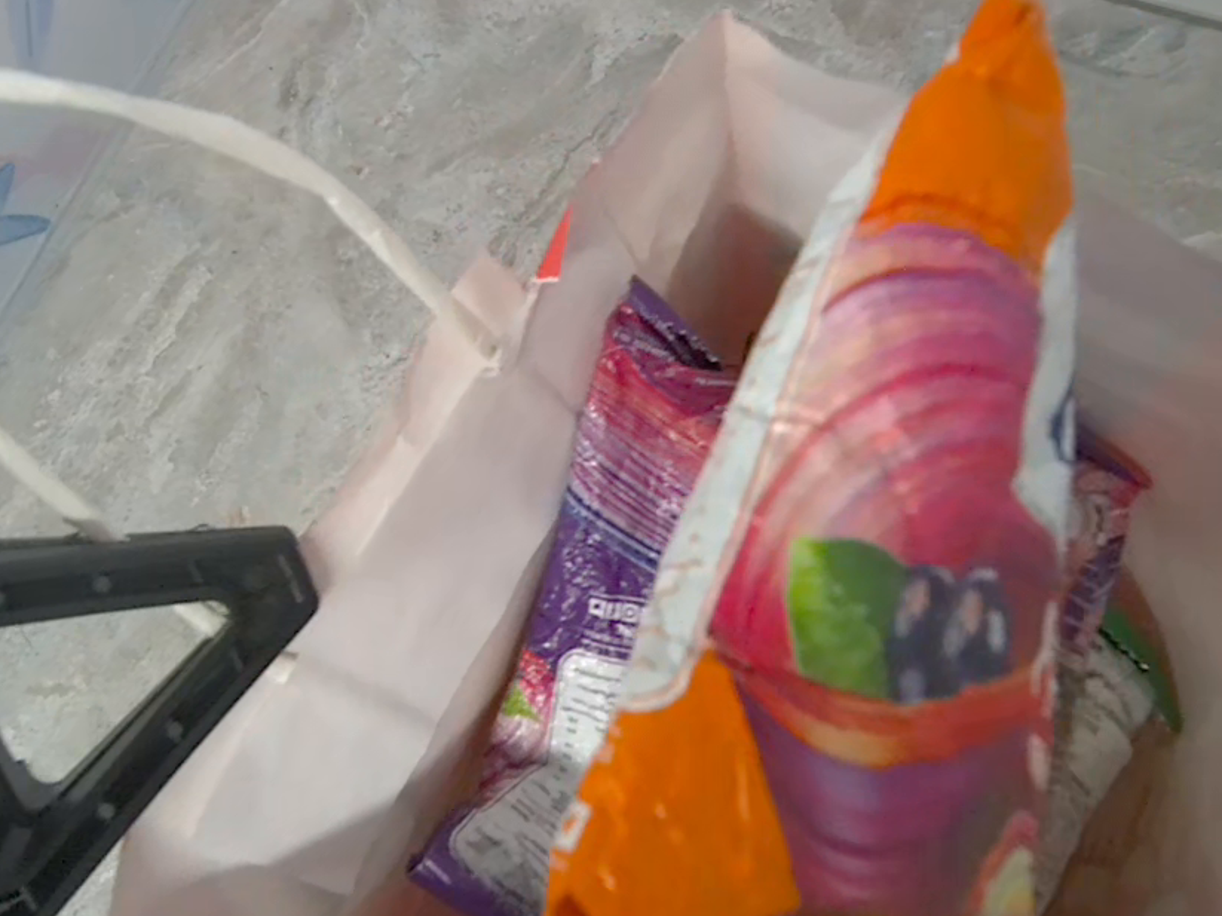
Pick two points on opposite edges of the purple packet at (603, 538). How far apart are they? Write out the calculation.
Real size ≈ 12.1 cm
Edge pixels: (468, 915), (682, 322)
Size in pixels = √((682 - 468)² + (915 - 322)²) = 630 px
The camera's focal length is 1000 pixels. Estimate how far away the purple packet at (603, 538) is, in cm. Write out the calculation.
Depth = focal length · real size / size in pixels = 1000 · 12.1 / 630 = 19.2 cm
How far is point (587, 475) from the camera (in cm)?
20.3
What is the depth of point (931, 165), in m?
0.091
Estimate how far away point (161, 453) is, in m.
0.516
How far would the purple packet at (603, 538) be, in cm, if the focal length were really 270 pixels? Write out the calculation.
Depth = focal length · real size / size in pixels = 270 · 12.1 / 630 = 5.2 cm
